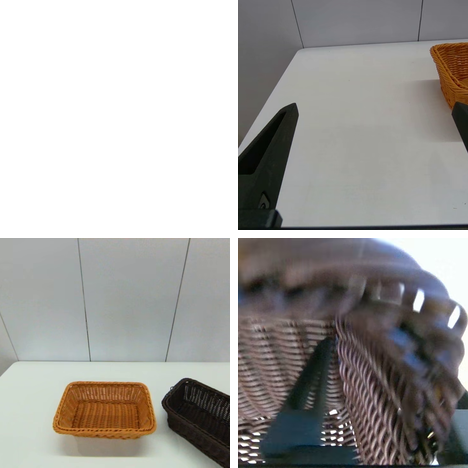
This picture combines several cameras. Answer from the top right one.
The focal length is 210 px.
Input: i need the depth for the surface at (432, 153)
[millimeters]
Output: 339 millimeters from the camera.
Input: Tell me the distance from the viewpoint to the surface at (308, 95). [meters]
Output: Its depth is about 0.503 meters.
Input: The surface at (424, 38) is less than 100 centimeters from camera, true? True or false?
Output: true
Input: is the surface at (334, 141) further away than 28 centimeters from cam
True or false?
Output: true
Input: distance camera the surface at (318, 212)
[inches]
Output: I'd estimate 11.1 inches.
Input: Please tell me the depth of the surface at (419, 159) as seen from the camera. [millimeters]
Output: Depth: 332 millimeters.
